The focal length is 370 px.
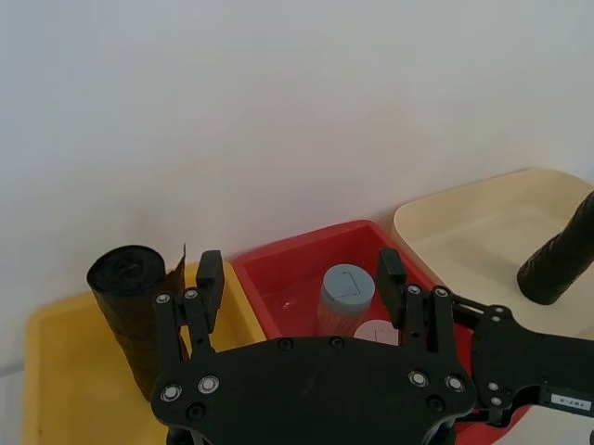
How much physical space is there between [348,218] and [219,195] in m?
0.170

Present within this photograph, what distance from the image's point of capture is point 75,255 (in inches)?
11.94

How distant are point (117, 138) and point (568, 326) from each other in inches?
20.59

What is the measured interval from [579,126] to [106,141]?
0.663 meters

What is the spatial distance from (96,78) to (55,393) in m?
0.248

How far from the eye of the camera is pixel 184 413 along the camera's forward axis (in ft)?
0.330

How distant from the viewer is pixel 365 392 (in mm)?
104

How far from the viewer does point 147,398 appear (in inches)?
12.39

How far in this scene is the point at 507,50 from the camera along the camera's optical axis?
394mm

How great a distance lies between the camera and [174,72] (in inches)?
10.23

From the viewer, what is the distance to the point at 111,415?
1.011 feet

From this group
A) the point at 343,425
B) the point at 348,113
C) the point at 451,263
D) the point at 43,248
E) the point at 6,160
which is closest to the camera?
the point at 343,425

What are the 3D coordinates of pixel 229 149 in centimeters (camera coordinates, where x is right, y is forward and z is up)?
(-5.9, 31.5, 5.8)

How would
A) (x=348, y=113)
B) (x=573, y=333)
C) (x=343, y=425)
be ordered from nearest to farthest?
(x=343, y=425)
(x=348, y=113)
(x=573, y=333)

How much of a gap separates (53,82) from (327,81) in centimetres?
20.5

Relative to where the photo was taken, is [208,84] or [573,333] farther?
[573,333]

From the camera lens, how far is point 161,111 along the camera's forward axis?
27.1 centimetres

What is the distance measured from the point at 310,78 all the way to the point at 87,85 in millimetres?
168

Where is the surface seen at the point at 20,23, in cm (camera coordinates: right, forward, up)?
(-15.9, 20.7, 11.0)

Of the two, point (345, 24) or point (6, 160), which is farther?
point (345, 24)

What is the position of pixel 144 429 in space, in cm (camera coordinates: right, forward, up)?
(-12.9, 30.2, -17.8)

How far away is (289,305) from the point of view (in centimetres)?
40.7
